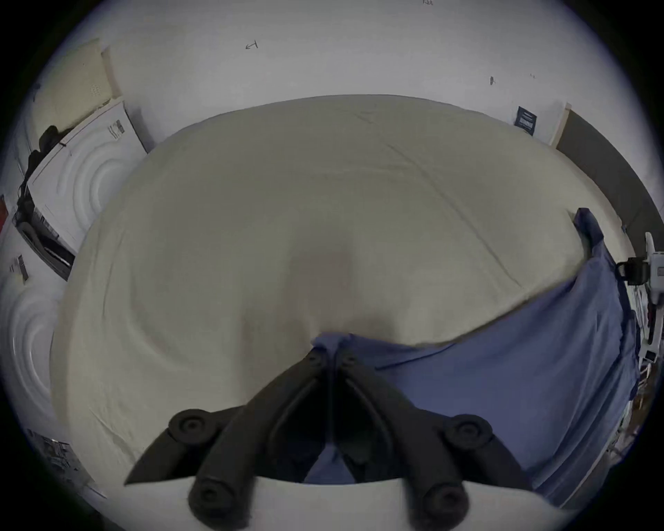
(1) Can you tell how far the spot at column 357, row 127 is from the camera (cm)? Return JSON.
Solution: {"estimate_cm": 28.8}
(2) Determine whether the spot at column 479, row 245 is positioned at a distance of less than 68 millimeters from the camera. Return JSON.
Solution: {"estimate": false}
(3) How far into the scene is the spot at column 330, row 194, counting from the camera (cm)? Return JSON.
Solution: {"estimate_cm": 18.3}
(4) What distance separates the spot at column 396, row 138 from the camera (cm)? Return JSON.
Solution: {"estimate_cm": 25.9}
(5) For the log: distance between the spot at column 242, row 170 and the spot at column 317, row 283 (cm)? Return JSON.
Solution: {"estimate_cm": 20.3}
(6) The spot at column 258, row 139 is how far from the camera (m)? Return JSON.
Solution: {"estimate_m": 0.290}
